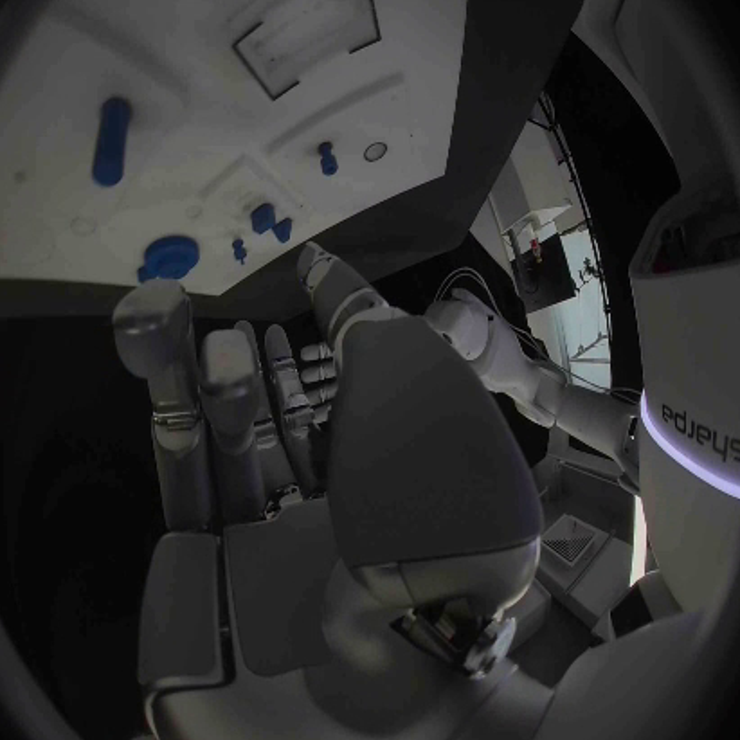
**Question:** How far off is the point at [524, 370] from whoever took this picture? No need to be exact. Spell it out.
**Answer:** Forty-six centimetres.

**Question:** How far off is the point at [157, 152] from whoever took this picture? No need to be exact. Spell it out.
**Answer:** Nine centimetres.

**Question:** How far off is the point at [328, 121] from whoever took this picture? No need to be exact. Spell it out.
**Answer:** Fourteen centimetres.

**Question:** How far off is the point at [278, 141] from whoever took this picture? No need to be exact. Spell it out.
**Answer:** Fourteen centimetres.

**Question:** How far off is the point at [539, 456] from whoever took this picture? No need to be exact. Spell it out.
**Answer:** One hundred forty-four centimetres.

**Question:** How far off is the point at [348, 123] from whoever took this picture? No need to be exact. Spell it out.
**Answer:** Fifteen centimetres.

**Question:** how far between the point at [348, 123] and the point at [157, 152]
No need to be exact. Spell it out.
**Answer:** Fourteen centimetres.

